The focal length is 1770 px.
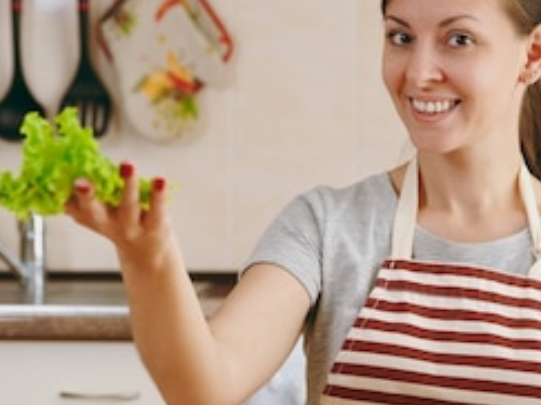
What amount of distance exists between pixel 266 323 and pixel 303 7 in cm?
170

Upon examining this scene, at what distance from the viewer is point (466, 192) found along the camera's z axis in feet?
6.21

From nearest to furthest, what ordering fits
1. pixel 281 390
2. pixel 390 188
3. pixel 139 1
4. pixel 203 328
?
1. pixel 203 328
2. pixel 390 188
3. pixel 281 390
4. pixel 139 1

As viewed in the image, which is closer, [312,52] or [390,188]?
[390,188]

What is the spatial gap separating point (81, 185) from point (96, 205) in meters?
0.03

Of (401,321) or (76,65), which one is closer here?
(401,321)

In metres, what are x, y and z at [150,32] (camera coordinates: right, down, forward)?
(-0.23, -0.32, 3.38)

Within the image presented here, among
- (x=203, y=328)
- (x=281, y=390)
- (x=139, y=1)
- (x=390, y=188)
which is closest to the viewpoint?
(x=203, y=328)

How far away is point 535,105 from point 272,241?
401 mm

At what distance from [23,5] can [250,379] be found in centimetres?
187

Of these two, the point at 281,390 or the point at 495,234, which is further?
the point at 281,390

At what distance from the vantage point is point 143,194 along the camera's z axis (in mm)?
1366

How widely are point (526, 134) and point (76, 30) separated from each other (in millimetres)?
1573

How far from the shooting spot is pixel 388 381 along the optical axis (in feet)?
5.91

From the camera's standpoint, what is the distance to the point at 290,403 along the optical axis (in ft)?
9.18

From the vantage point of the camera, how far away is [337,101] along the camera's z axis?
3.40m

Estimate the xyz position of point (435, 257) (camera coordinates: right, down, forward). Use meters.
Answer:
(0.18, 0.06, 1.87)

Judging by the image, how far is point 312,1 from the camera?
3.40 metres

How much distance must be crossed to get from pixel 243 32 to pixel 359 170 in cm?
35

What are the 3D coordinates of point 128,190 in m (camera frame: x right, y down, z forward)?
(-0.11, -0.01, 1.34)

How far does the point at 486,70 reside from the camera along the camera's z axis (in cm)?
175

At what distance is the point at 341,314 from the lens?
186cm

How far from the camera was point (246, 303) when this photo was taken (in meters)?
1.77
